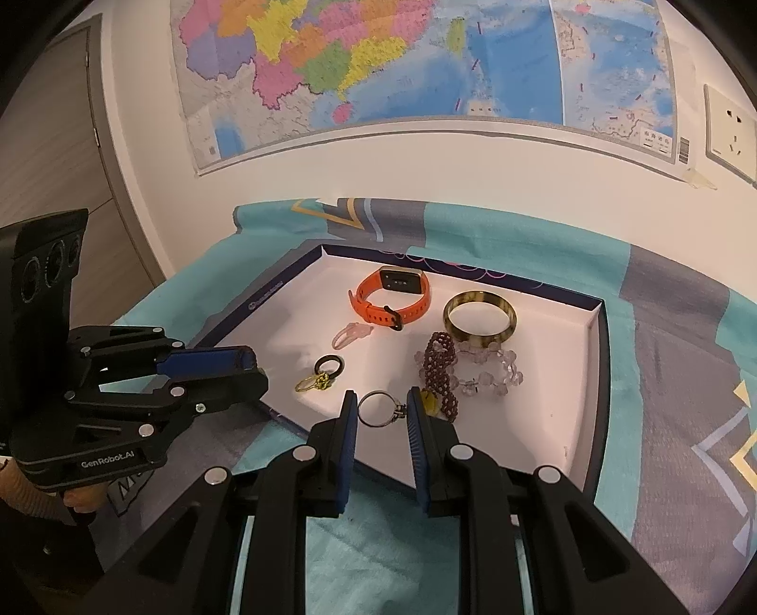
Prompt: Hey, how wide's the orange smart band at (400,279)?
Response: approximately 6.8 centimeters

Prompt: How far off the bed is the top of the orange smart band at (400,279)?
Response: approximately 2.1 centimeters

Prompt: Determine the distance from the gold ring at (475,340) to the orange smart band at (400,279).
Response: approximately 9.5 centimeters

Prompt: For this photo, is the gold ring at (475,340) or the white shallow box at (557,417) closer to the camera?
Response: the white shallow box

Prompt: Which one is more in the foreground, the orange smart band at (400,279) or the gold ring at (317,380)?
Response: the gold ring

